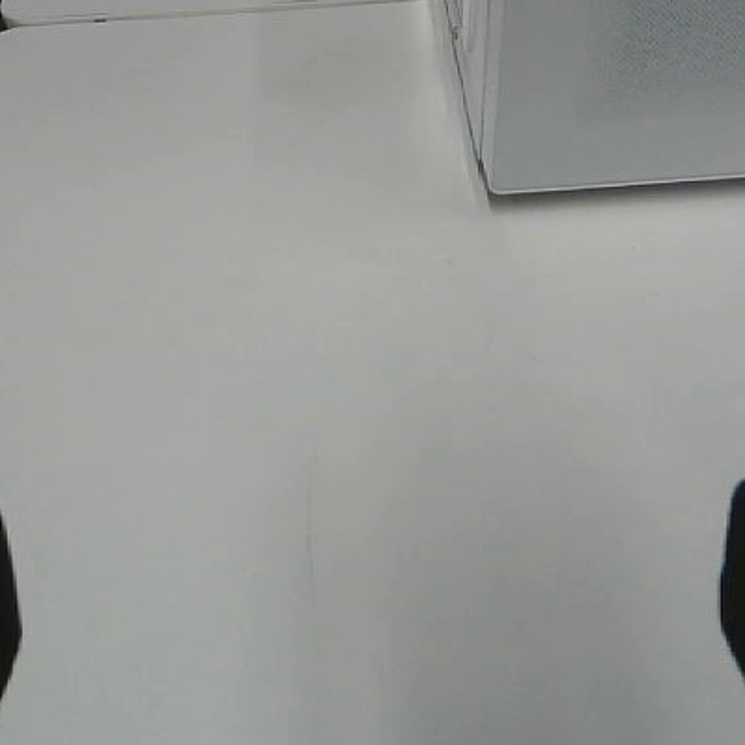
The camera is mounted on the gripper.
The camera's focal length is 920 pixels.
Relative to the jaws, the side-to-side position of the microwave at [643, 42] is 141 millimeters right.
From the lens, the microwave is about 444 millimeters away.
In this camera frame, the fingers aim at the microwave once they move up.
